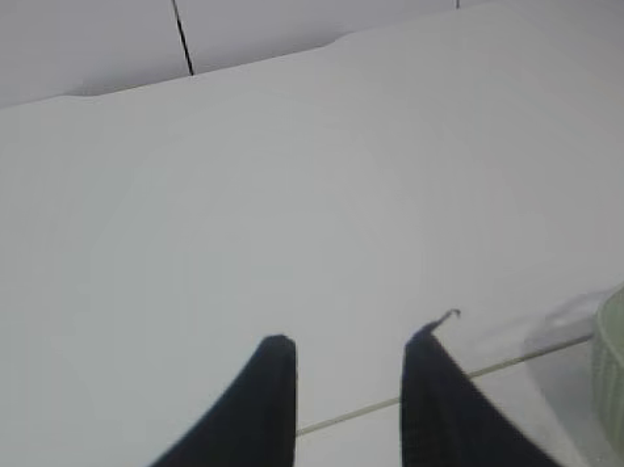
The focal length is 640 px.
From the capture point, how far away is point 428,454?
0.092 metres

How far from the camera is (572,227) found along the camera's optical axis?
0.561 m

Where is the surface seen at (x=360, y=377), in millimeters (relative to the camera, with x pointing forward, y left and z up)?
(471, -35, -104)

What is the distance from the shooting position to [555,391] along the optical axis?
444 millimetres

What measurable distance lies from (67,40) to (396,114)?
424 mm

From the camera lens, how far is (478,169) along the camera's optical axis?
25.09 inches

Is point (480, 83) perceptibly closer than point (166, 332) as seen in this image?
No

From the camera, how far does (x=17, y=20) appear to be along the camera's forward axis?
78.7cm

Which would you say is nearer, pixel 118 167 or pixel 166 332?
pixel 166 332

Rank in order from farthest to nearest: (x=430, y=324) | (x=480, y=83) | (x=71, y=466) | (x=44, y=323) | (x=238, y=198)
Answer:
(x=480, y=83) > (x=238, y=198) > (x=44, y=323) > (x=430, y=324) > (x=71, y=466)

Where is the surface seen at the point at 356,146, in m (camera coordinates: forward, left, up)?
(0.692, -0.048, 0.094)

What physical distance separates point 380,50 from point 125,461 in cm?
60.7

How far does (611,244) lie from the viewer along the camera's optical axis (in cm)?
54.1

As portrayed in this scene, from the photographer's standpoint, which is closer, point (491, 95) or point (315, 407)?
point (315, 407)

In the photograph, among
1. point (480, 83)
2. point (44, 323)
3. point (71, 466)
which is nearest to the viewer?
point (71, 466)

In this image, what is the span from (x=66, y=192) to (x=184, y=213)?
0.467ft

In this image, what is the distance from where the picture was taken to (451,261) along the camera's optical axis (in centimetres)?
54.7

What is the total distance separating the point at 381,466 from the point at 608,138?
1.400 ft

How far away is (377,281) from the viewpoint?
0.541 meters

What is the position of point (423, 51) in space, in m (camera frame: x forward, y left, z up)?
(0.836, -0.146, 0.239)

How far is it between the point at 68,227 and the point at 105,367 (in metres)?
0.191

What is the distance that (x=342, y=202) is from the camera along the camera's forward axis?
623 millimetres

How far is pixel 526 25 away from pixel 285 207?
1.546ft
